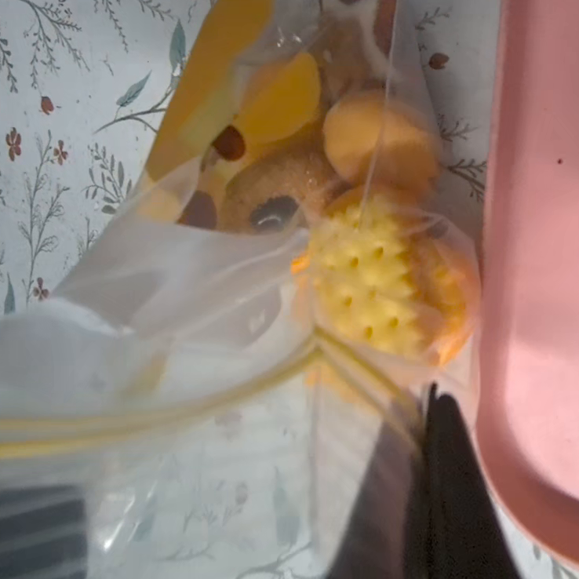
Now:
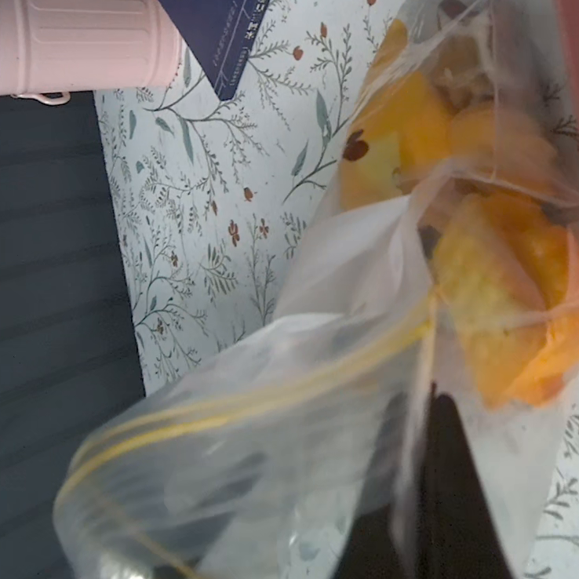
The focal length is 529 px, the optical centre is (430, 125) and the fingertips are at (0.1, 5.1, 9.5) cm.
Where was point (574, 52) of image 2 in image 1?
[503, 105]
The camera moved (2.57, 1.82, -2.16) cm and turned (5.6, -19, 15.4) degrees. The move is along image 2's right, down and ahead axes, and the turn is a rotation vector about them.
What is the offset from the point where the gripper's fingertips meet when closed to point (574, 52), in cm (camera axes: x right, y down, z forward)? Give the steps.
In image 1: (503, 105)
Lens distortion: small
Corrected for the turn = (503, 105) rotated by (-5.6, 19, -15.4) degrees = (694, 111)
Parallax in x = 694 - 574 = 120 px
Pixels from centre = 694 - 430 = 264 px
Depth = (focal length * move right - pixels from centre * move ahead) / parallax = (529 * 2.57 - 264 * (-2.16)) / 120 = (1359.53 - (-570.24)) / 120 = 1929.77 / 120 = 16.1 cm
Right of the camera = (x - centre x) * depth / focal length = (574 - 430) * 16.1 / 529 = 4.4 cm
Down from the camera = (y - centre y) * depth / focal length = (52 - 125) * 16.1 / 529 = -2.2 cm
From the fingertips = (right, down, depth) - fingertips = (4.4, -2.2, 16.1) - (0.1, 5.1, 9.5) = (4.3, -7.3, 6.6) cm
Between the fingers? no
